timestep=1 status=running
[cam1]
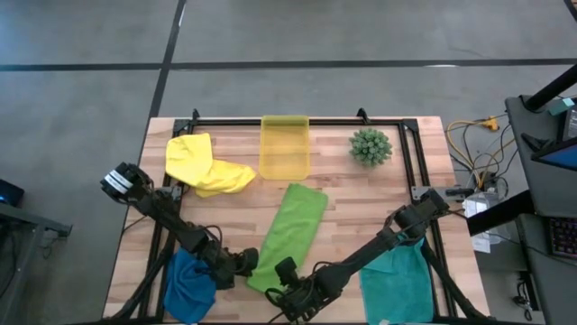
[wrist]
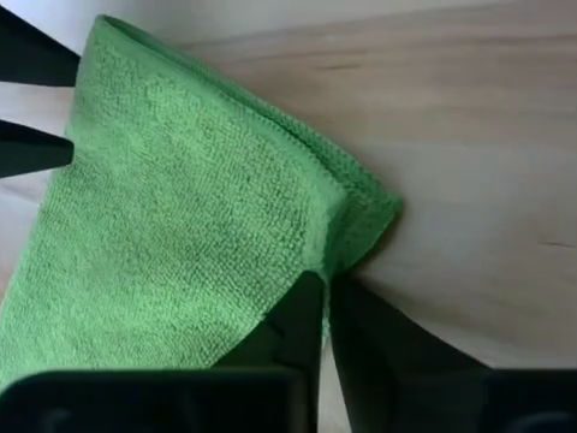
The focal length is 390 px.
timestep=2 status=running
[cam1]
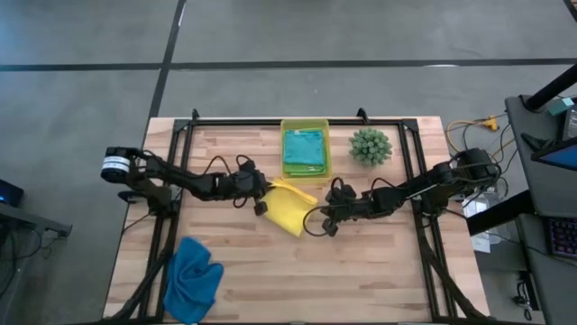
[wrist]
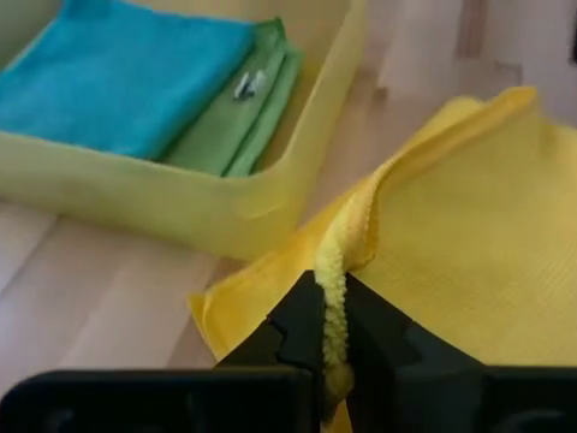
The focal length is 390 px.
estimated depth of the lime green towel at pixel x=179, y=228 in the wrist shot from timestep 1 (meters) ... 0.121
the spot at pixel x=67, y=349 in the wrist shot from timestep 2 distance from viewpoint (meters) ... 0.160
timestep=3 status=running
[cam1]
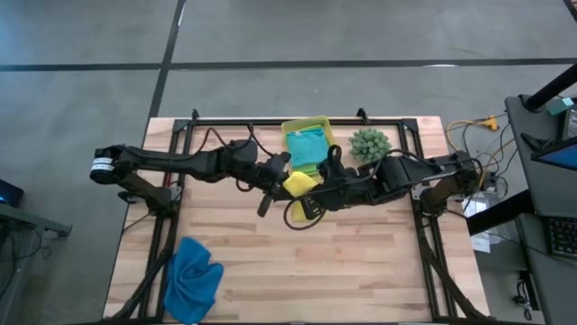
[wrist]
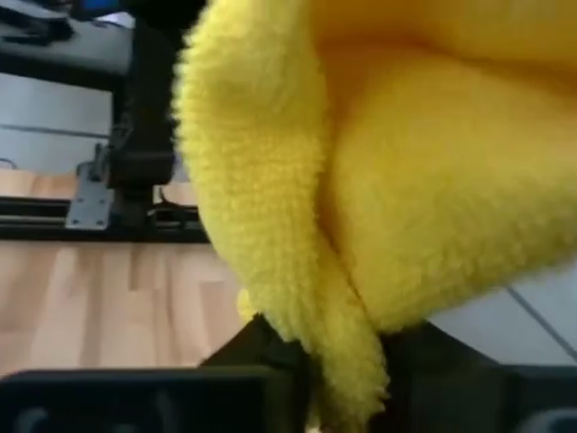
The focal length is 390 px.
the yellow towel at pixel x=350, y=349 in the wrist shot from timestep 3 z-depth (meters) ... 0.070
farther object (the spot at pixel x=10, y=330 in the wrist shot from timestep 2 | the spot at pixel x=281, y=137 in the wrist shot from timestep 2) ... spot at pixel x=281, y=137 in the wrist shot from timestep 2
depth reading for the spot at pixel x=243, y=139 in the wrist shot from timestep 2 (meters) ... 0.210
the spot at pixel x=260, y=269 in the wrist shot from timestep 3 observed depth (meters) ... 0.074
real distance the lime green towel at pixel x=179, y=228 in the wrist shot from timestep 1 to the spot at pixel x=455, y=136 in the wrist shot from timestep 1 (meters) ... 0.082
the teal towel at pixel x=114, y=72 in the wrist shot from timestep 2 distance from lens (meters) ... 0.228
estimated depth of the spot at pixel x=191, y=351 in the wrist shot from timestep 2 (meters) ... 0.155
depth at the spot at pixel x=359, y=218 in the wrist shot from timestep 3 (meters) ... 0.078
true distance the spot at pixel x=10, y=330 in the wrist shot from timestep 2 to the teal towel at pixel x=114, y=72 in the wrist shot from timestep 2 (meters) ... 0.148
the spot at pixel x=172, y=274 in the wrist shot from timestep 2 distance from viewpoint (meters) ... 0.177
